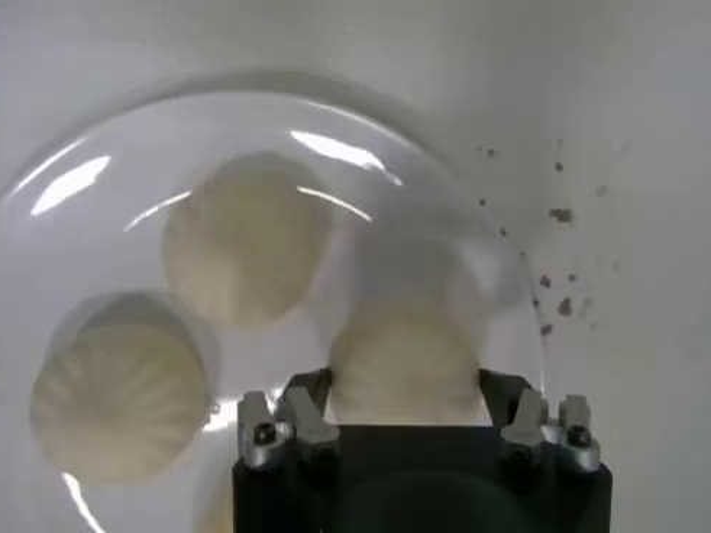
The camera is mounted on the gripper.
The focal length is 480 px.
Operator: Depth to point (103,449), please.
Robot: Approx. 26.2 cm.
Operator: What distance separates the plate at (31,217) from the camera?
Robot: Approx. 27.9 cm.
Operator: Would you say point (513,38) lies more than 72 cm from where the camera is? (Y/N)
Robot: N.
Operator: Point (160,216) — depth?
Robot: Approx. 29.3 cm.
